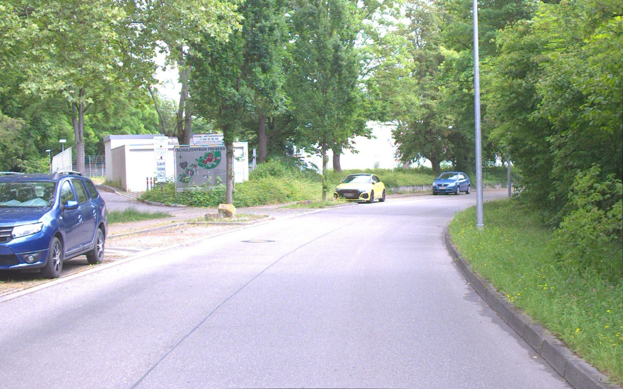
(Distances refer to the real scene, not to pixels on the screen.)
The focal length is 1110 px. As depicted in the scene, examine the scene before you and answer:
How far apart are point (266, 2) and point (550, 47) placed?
12.5m

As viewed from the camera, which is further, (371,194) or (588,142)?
(371,194)

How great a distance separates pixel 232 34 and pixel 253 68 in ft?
11.5

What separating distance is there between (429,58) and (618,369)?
7301 centimetres

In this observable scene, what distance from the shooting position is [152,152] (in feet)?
196

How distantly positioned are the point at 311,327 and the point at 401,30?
68.8 metres

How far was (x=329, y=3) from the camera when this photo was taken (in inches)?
1907

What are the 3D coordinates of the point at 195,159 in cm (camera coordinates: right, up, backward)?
(-496, 137, -4828)

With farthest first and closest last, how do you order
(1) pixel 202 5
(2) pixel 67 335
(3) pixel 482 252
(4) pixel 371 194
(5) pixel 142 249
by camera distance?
1. (4) pixel 371 194
2. (1) pixel 202 5
3. (5) pixel 142 249
4. (3) pixel 482 252
5. (2) pixel 67 335

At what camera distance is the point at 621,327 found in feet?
29.6

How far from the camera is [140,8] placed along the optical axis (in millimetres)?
29818

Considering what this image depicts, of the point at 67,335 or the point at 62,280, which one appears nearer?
the point at 67,335

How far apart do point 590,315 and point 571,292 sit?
118 cm

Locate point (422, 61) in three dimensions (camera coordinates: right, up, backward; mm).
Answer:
(7388, 8394, -72781)

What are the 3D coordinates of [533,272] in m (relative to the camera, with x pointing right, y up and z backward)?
(2.65, -0.96, -13.18)

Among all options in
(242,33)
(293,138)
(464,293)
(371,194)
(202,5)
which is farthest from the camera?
(293,138)

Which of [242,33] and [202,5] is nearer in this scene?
[202,5]

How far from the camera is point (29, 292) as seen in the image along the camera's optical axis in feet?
46.1

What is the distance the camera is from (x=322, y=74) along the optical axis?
4870 cm

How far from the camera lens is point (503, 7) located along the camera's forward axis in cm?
4036

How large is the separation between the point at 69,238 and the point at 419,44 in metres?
56.0

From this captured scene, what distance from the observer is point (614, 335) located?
880 centimetres

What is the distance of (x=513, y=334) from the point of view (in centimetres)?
1105
